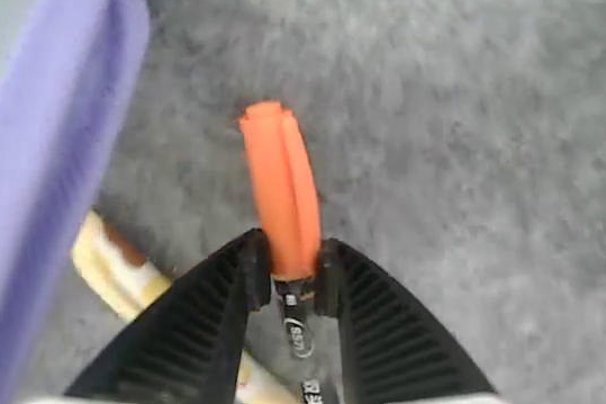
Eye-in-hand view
Give me a length estimate for the orange-tipped pen. I'd say 0.04 m.
Depth reading at the orange-tipped pen? Looks like 0.12 m.
